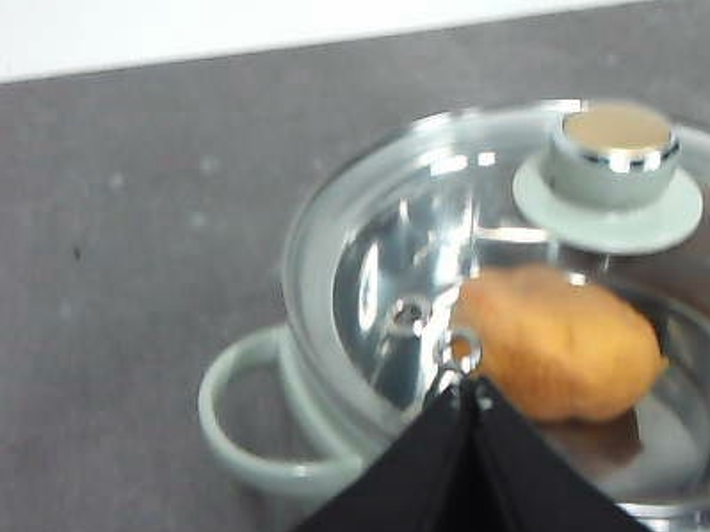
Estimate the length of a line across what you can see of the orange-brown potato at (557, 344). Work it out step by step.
Real size ~ 8.7 cm
Endpoints: (473, 279), (634, 403)
Size in the image = sqrt((634 - 473)**2 + (403 - 279)**2) = 203 px
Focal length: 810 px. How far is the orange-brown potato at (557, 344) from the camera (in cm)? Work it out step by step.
Depth = focal length * real size / size in the image = 810 * 8.7 / 203 = 34.7 cm
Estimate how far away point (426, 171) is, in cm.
37.8
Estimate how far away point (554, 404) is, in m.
0.339
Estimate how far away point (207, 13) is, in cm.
73.5
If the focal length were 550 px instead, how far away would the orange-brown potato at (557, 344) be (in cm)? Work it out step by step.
Depth = focal length * real size / size in the image = 550 * 8.7 / 203 = 23.6 cm
